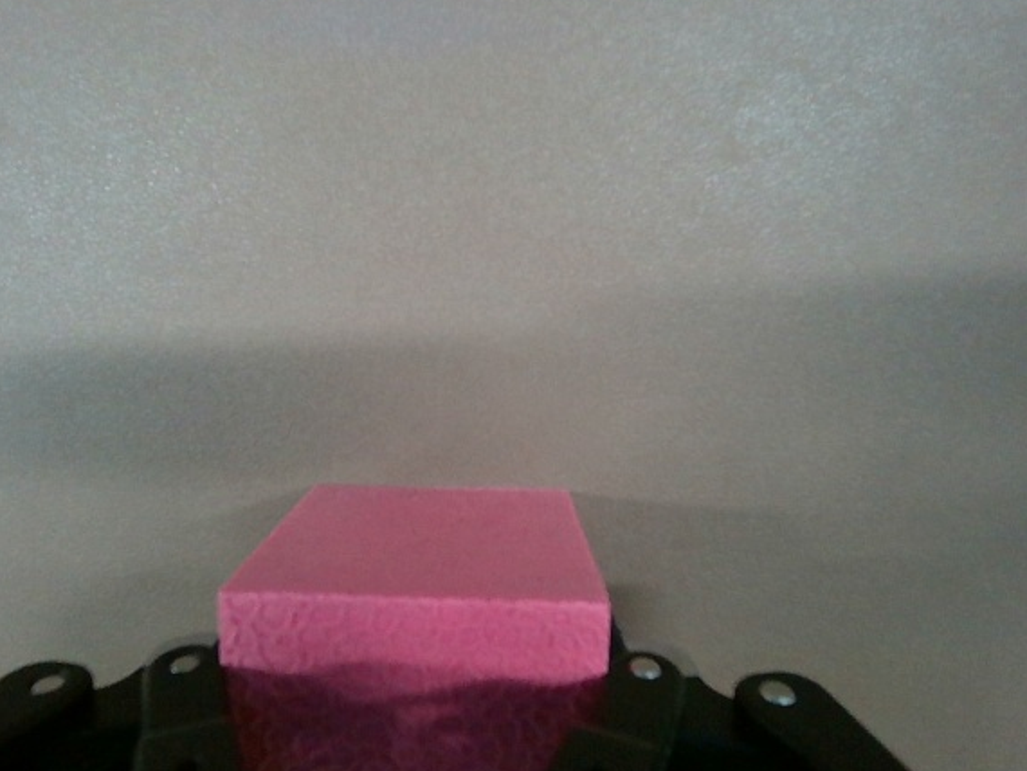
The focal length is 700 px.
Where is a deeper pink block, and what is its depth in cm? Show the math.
Position in the image: (413, 631)
Endpoints: (220, 633), (608, 633)
Size in the image = 608 - 220 = 388 px
True size ≈ 5.9 cm
Depth = focal length · true size / size in the image = 700 · 5.9 / 388 = 10.6 cm
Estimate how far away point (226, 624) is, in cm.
10.6
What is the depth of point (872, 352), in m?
0.151
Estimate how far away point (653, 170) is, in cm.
14.8
